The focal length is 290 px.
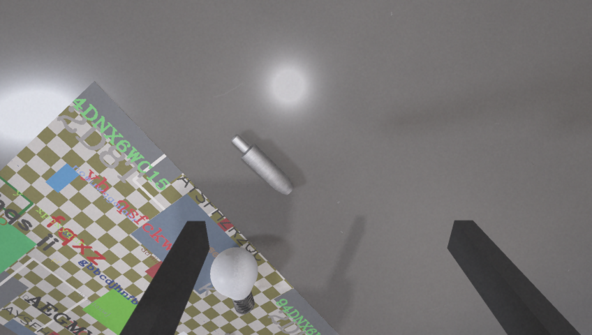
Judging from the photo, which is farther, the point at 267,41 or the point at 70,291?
the point at 70,291

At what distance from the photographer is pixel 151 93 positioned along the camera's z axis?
0.16 metres

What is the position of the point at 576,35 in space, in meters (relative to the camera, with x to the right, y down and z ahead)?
(0.140, -0.066, 0.145)

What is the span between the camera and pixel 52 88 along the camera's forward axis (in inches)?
6.26

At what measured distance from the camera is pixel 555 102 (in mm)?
158

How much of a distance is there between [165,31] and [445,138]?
6.37 inches

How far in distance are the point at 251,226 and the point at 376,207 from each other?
0.08 metres

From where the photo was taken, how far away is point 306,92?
158mm

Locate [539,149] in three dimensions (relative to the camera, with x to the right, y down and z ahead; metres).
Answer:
(0.142, -0.011, 0.169)

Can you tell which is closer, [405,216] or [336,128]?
[336,128]

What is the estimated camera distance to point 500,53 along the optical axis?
149 mm

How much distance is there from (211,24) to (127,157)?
0.09m

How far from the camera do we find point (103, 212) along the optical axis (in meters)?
0.19

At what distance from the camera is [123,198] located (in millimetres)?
186

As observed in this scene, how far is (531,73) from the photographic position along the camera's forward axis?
15.2 centimetres

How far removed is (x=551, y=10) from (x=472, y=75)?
4.3 centimetres

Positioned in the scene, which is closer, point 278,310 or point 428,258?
point 428,258
